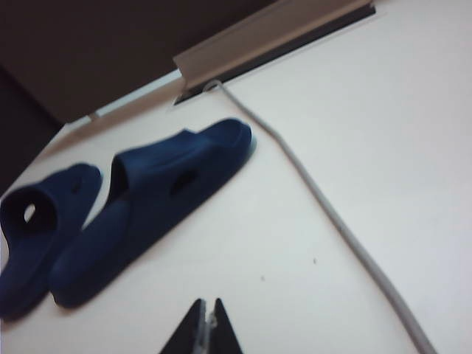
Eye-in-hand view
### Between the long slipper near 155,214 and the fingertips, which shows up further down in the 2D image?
The fingertips

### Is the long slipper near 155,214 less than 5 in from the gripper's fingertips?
No

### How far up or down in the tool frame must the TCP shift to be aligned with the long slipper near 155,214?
5.2 in down

